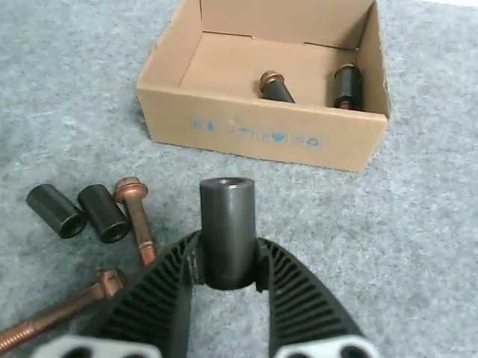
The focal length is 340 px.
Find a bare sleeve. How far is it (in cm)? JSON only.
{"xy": [228, 224], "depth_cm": 11.2}
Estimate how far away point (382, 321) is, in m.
0.174
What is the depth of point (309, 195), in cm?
22.0
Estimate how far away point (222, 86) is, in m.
0.280
